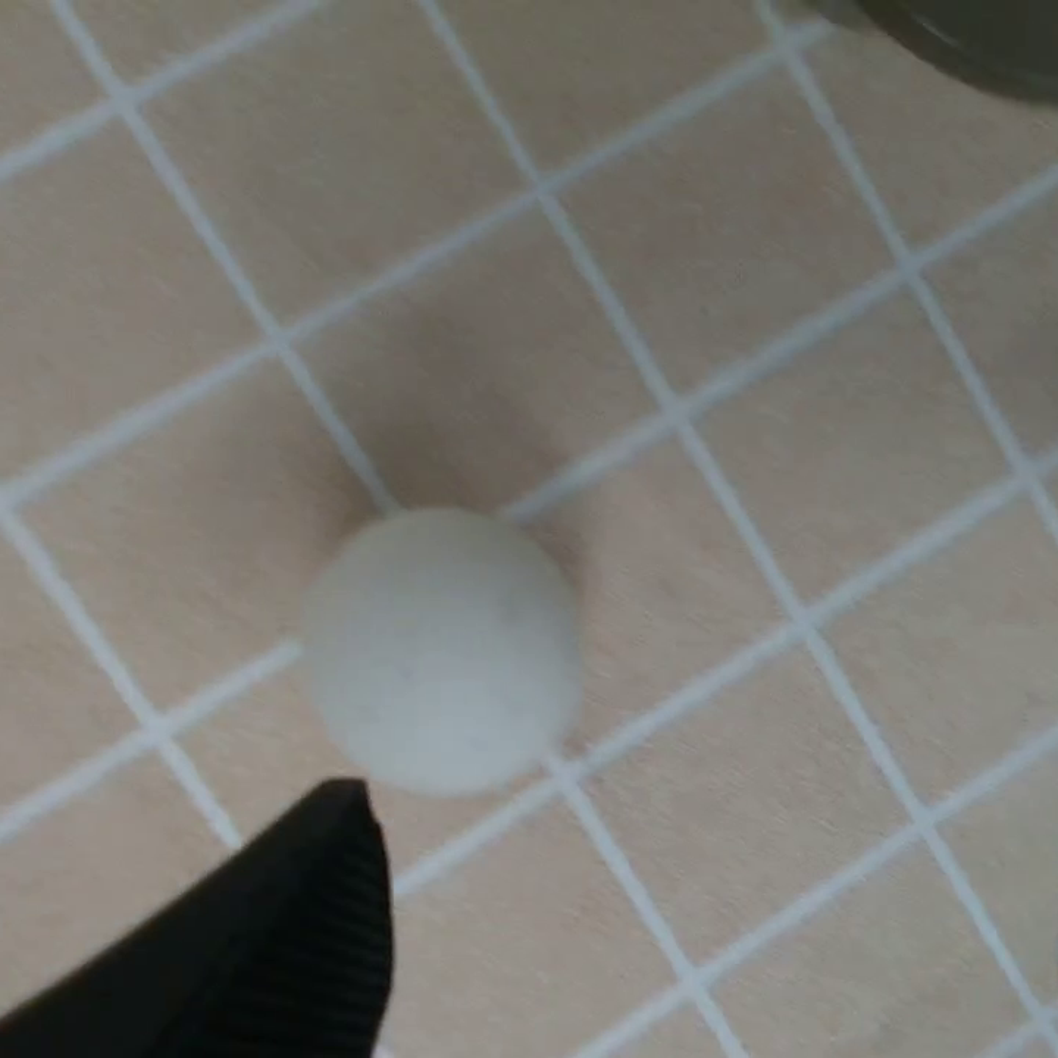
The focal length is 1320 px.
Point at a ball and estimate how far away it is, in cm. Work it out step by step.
Position in the image: (438, 653)
Edge pixels: (440, 507), (440, 795)
Apparent size = 795 − 507 = 288 px
Physical size ≈ 3.9 cm
Depth = focal length × physical size / apparent size = 1320 × 3.9 / 288 = 17.9 cm
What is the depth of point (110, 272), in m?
0.198
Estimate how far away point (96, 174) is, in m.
0.197
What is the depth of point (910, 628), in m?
0.224
